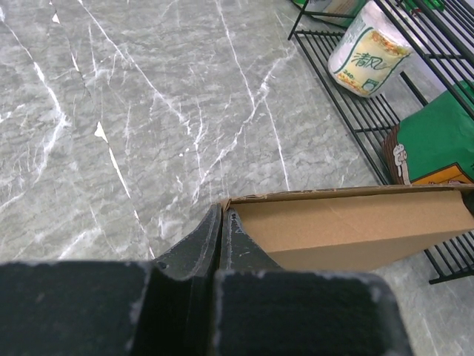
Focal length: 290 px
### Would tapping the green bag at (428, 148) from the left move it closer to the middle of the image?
no

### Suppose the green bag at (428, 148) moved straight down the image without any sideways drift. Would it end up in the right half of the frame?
yes

